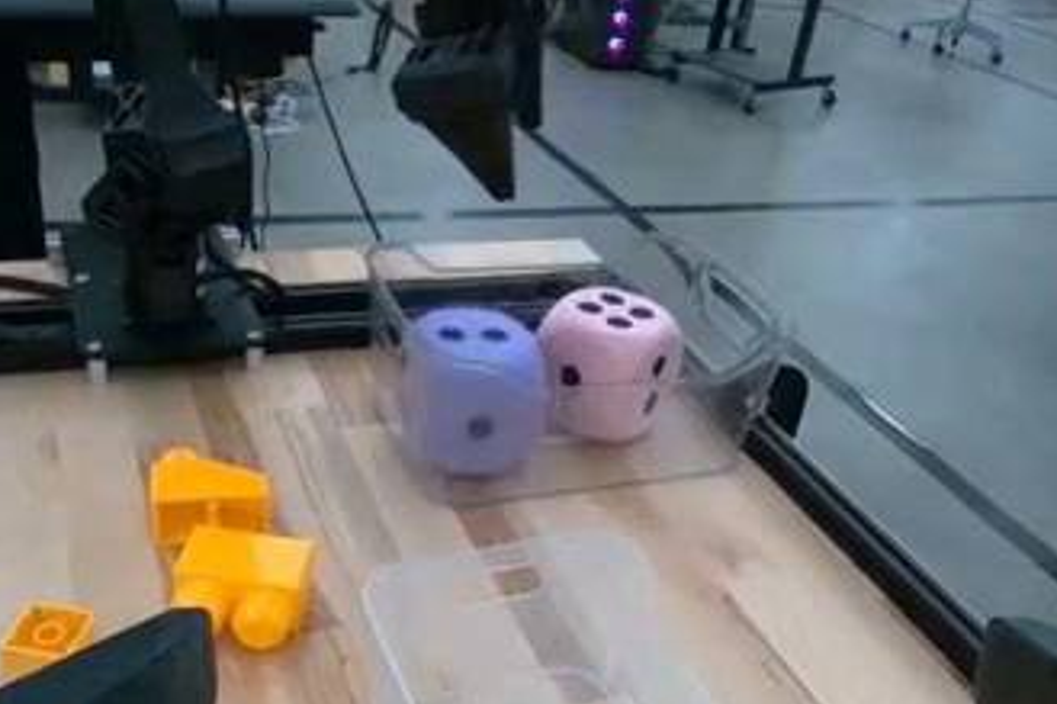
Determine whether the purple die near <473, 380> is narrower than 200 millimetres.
yes

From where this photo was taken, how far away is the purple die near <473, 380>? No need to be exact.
626 millimetres

